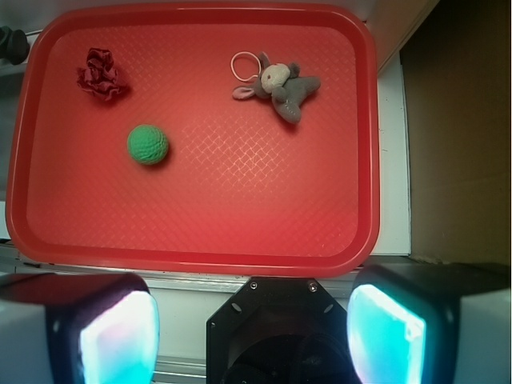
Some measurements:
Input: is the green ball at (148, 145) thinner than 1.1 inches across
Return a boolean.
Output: false
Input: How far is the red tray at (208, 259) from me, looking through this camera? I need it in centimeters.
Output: 27.6 centimeters
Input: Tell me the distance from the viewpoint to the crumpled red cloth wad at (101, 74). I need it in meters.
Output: 0.270 meters
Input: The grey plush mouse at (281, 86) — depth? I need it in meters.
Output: 0.256 meters
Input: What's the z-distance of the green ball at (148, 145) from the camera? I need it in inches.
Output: 10.1 inches
